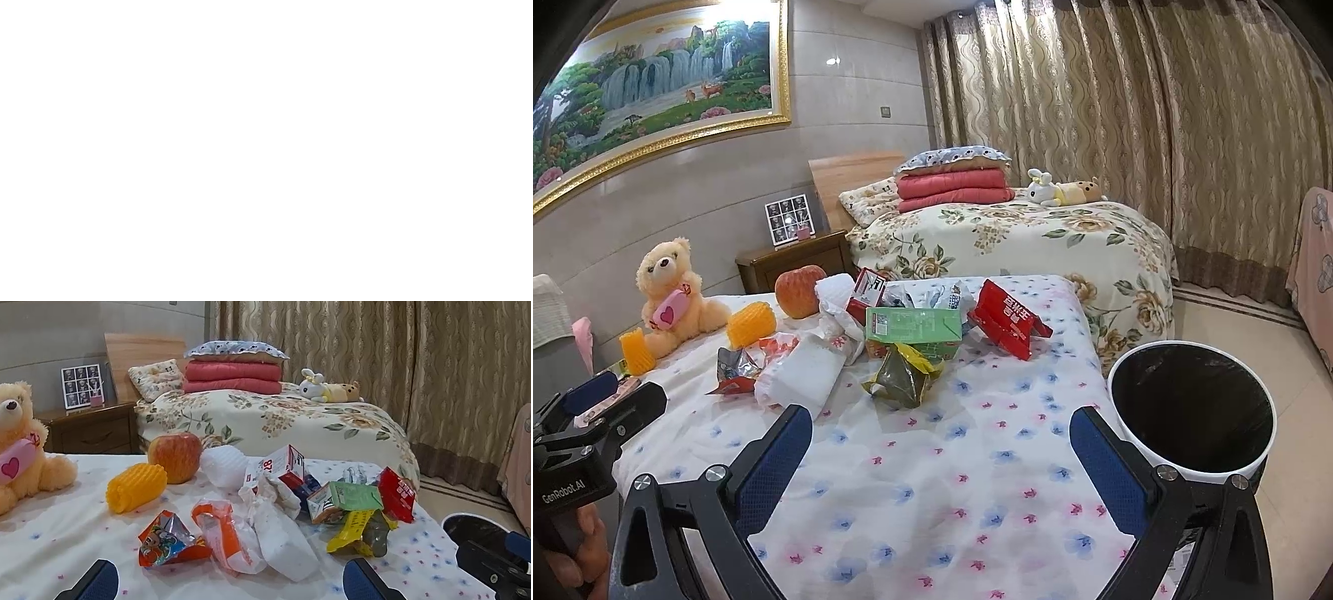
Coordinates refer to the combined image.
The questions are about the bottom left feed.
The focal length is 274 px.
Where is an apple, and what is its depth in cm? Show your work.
Location: (175, 457)
Edges: (148, 461), (200, 456)
Size in pixels = √((200 − 148)² + (461 − 456)²) = 52 px
Real size ≈ 8.3 cm
Distance = focal length × real size ÷ size in pixels = 274 × 8.3 ÷ 52 = 43.7 cm
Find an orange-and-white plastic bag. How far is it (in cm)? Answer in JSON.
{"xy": [228, 541], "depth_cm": 24.7}
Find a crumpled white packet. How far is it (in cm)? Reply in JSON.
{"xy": [286, 545], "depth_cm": 21.6}
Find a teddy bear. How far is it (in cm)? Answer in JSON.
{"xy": [9, 443], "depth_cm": 32.3}
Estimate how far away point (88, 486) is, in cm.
42.1
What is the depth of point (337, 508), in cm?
27.2
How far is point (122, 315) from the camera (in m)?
1.533
